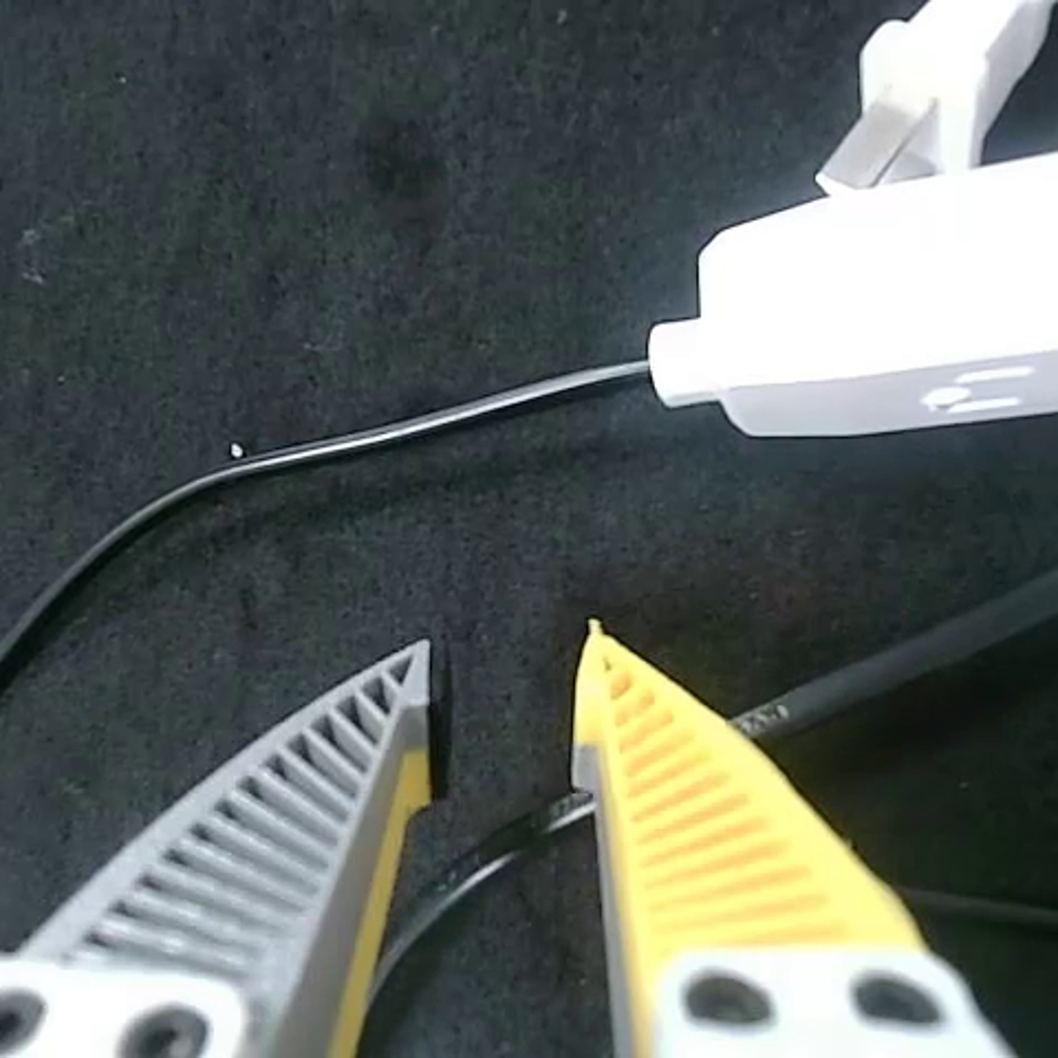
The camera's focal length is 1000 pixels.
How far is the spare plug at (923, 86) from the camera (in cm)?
12.4
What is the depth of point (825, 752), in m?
0.13
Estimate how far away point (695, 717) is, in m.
0.11
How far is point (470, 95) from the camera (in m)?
0.15
